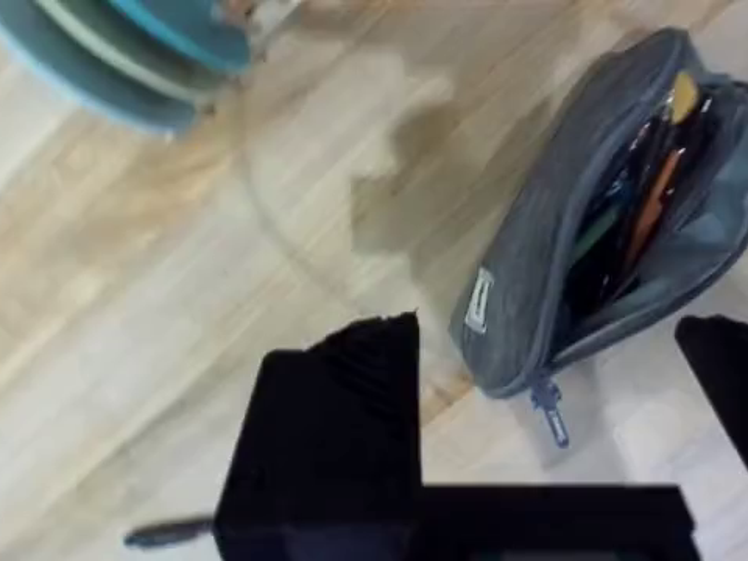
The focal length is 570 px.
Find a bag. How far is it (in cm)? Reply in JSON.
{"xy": [583, 189], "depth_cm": 29.4}
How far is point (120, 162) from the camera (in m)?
0.38
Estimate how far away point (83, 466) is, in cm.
43.5
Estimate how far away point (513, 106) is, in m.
0.36
